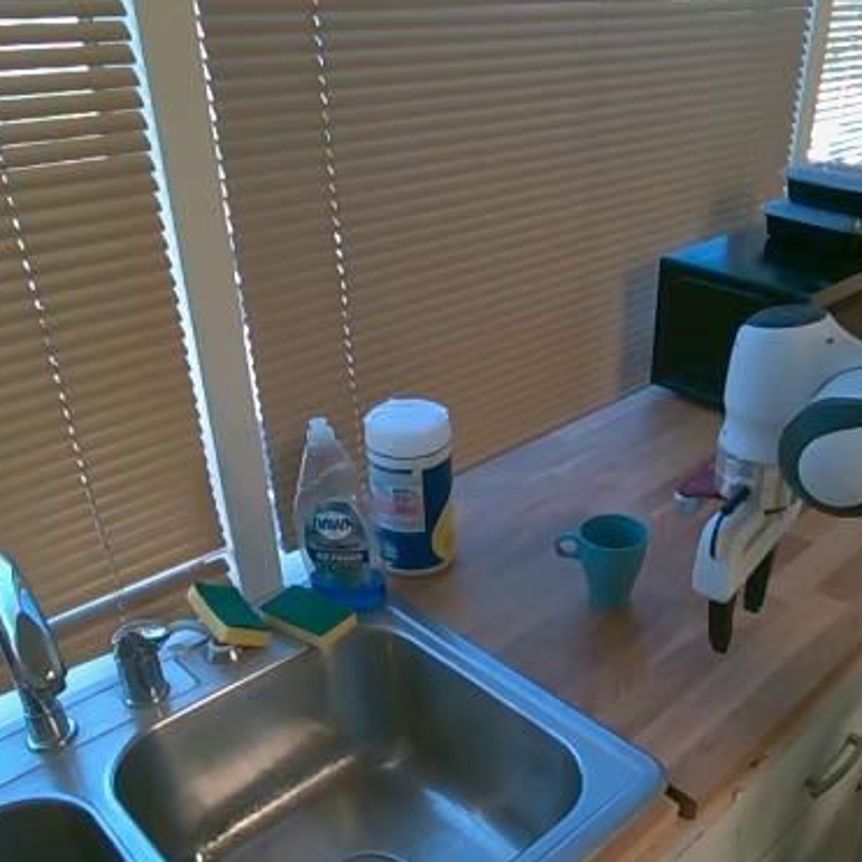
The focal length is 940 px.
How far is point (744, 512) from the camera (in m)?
0.87
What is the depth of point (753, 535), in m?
0.90
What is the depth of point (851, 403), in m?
0.72
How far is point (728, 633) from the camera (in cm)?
94.6
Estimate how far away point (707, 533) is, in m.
0.86
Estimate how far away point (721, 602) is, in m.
0.92
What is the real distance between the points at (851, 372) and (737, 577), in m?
0.21
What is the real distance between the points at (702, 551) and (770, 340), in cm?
19.9
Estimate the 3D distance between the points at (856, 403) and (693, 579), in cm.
23.5
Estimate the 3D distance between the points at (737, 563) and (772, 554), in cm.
13.2
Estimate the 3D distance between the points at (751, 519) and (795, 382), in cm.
13.4
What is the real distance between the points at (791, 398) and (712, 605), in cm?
22.9
